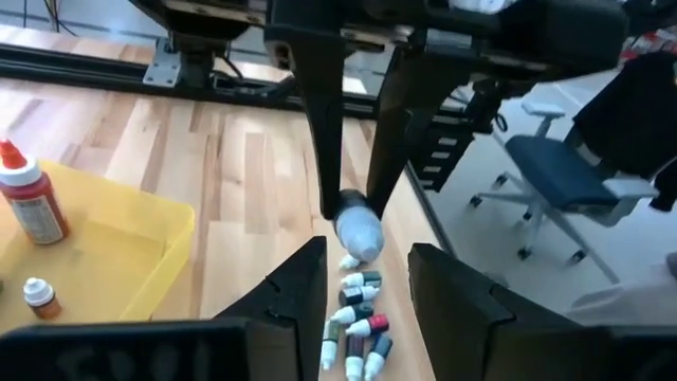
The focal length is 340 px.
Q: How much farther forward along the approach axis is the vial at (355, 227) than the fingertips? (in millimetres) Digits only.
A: 22
